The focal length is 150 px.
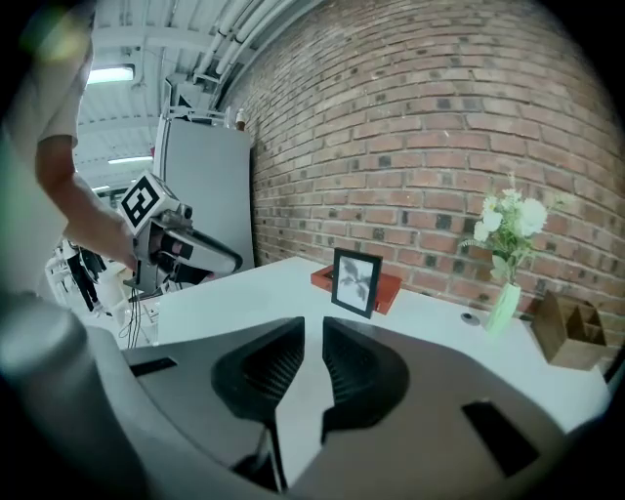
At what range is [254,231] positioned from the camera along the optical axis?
1.058 metres

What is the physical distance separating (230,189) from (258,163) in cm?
27.3

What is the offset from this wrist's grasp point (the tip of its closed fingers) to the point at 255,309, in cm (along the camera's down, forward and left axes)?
(10.7, 24.6, 14.3)

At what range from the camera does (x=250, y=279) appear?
508mm

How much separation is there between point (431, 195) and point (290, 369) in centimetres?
48.9

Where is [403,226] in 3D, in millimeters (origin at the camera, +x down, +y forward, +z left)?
(-65, 411, -276)

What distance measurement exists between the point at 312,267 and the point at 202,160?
814 millimetres

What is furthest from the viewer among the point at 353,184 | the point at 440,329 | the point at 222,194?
the point at 222,194

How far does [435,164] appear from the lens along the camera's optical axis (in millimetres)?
312

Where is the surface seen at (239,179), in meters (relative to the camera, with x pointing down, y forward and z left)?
(-0.417, 0.807, 0.451)

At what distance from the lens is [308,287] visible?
0.465 m

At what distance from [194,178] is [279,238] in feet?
1.920

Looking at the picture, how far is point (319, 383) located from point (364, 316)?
0.189 meters

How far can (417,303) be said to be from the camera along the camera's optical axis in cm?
35.6

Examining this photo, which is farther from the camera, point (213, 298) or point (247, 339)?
point (213, 298)

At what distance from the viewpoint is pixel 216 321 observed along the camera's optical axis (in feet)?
0.956

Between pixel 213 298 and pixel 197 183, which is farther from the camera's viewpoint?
pixel 197 183

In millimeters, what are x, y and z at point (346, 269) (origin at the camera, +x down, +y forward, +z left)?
(52, 343, -77)

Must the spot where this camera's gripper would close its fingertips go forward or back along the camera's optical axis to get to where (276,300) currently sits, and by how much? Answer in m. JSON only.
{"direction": "forward", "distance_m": 0.288}

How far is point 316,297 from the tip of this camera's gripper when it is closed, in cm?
31.8

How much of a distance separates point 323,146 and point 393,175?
1.027ft

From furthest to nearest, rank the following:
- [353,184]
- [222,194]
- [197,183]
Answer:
[222,194]
[197,183]
[353,184]

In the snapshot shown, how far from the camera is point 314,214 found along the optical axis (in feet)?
2.106

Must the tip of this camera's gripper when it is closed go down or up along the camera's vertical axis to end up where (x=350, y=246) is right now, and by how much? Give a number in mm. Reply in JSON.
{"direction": "up", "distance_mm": 55}

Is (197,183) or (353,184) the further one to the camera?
(197,183)

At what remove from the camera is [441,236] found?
0.341 m

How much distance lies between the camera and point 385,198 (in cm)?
43.4
